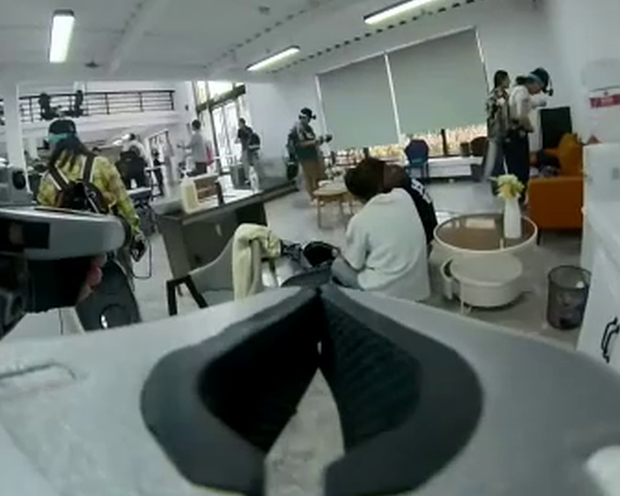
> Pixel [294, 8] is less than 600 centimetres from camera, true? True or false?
true
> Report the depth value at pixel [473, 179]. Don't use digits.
four hundred thirty-four centimetres
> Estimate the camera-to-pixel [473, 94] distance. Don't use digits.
three hundred seventy-four centimetres
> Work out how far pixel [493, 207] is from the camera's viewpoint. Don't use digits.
three hundred eight centimetres
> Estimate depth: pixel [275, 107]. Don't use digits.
four hundred seventy-six centimetres
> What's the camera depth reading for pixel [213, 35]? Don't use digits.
three hundred fourteen centimetres
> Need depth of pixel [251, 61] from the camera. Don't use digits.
three hundred eighty-eight centimetres
